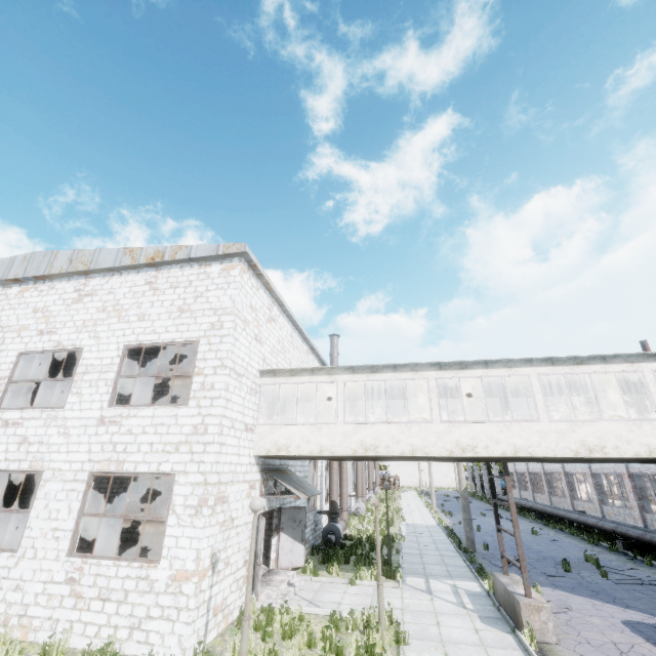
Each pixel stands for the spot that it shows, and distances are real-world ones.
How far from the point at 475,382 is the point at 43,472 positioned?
15.8 metres

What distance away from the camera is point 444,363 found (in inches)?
451

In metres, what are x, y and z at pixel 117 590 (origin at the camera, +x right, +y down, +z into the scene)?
(-5.32, 6.64, 8.28)

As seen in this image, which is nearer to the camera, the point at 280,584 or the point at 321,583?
the point at 280,584

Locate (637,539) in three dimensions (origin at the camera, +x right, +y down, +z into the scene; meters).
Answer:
(16.34, 11.19, 17.34)

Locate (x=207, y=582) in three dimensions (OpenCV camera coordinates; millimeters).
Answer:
(-3087, 6528, 8406)

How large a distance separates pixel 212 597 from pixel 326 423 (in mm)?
5536

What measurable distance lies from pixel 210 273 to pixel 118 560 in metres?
8.74

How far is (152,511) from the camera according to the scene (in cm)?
1806

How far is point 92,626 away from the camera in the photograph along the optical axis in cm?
807

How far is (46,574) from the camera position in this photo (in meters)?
8.78

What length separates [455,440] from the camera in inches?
411

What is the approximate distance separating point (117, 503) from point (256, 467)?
41.6ft

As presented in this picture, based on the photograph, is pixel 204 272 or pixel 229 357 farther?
pixel 204 272

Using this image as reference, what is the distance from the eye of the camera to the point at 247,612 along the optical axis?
21.6 ft

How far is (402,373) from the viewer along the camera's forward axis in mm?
11602

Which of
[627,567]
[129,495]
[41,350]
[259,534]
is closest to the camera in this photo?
[259,534]

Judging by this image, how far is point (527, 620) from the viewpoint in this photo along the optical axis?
8711mm

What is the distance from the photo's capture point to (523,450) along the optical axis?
997 cm

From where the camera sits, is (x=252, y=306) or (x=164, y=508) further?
(x=164, y=508)

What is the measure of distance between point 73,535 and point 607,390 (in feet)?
62.5

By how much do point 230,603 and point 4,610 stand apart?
19.0 ft

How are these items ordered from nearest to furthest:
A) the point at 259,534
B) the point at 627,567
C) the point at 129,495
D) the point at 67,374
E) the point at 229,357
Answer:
the point at 229,357, the point at 259,534, the point at 627,567, the point at 129,495, the point at 67,374
